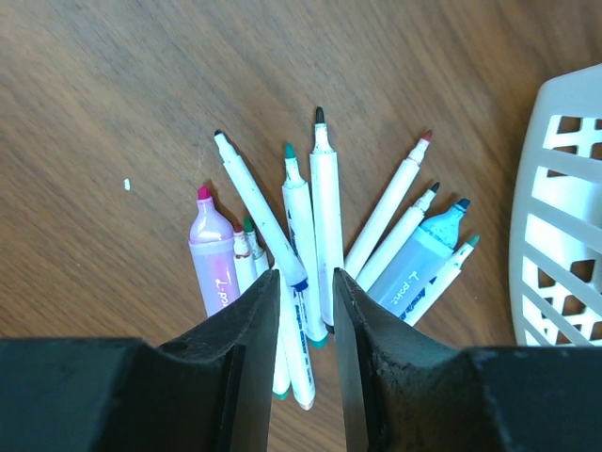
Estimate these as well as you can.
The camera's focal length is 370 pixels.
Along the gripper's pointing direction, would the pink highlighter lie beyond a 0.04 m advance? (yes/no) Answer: no
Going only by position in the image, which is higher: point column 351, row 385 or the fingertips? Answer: the fingertips
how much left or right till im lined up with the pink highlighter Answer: 0.044 m left
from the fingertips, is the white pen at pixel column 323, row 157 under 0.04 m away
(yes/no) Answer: no
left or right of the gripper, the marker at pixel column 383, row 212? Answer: right
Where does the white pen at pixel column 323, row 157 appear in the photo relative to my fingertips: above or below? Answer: above
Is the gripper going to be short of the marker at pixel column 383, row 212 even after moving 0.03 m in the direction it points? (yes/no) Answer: yes
